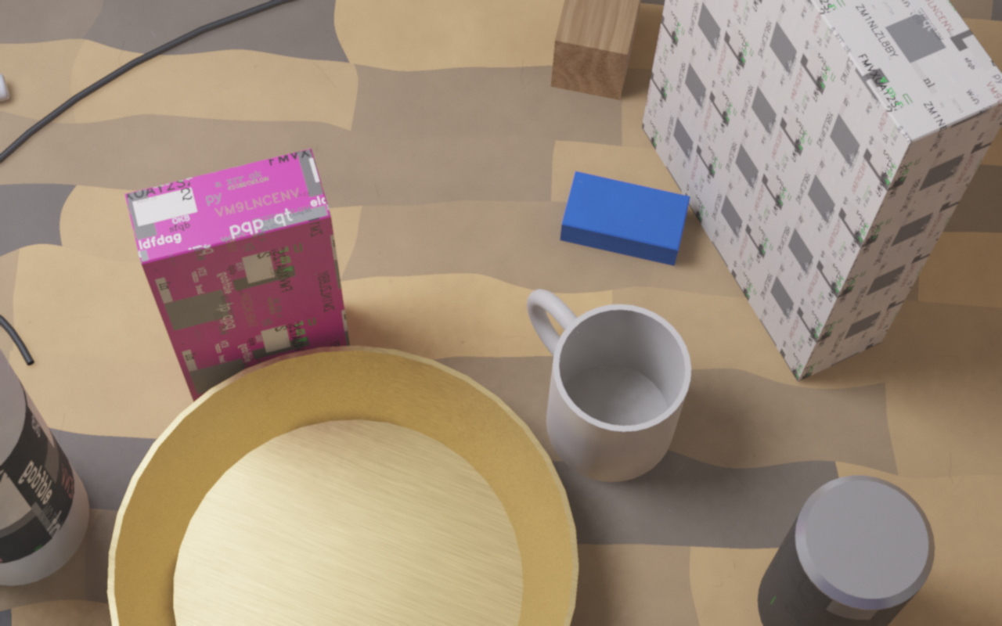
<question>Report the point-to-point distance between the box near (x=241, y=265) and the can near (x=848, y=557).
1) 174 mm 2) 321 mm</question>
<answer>2)</answer>
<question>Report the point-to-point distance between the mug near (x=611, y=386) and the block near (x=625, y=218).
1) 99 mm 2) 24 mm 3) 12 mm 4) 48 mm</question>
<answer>1)</answer>
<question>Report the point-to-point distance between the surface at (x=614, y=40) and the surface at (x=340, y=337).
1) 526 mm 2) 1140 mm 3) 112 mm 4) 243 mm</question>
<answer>4)</answer>
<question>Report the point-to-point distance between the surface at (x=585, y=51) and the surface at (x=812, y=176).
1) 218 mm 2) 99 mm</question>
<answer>1)</answer>
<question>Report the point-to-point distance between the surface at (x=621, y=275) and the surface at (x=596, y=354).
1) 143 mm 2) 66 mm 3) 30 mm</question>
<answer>2)</answer>
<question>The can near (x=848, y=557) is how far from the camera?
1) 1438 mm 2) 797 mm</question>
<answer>2)</answer>
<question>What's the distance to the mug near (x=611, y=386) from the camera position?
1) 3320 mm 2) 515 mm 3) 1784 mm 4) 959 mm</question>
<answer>4)</answer>
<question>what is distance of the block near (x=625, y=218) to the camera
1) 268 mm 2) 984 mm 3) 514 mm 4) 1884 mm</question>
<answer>2)</answer>
